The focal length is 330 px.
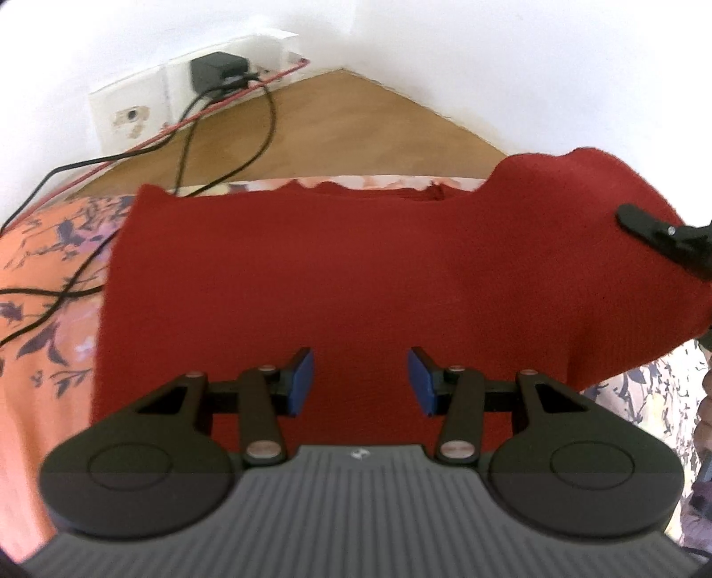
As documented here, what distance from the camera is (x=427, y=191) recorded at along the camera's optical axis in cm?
33.2

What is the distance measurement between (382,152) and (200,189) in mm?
217

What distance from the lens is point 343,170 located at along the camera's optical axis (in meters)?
0.35

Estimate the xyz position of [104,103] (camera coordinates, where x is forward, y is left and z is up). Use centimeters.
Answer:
(22.4, 26.1, 17.5)

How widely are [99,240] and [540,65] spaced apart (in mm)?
548

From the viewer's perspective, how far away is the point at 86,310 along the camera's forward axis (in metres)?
0.19

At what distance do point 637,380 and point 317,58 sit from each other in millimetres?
637

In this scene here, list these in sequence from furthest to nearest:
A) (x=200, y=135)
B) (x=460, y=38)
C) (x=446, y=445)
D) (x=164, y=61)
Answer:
(x=460, y=38) → (x=200, y=135) → (x=164, y=61) → (x=446, y=445)

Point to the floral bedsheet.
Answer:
(40,267)

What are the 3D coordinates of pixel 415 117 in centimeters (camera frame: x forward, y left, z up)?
(46.2, -8.1, 24.3)

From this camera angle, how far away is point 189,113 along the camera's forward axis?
32.7 cm

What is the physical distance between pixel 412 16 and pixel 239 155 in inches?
13.56

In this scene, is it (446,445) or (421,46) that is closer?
(446,445)

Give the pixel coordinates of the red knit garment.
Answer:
[312, 276]

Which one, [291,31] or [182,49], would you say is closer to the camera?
[182,49]

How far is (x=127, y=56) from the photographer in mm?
213

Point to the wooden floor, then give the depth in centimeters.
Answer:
(356, 125), 41.2 centimeters

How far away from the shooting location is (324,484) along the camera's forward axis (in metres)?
0.05

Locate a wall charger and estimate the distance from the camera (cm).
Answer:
(218,71), 26.5 cm

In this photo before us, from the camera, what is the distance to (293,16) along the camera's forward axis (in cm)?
35.0

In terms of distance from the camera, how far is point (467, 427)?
0.224 ft
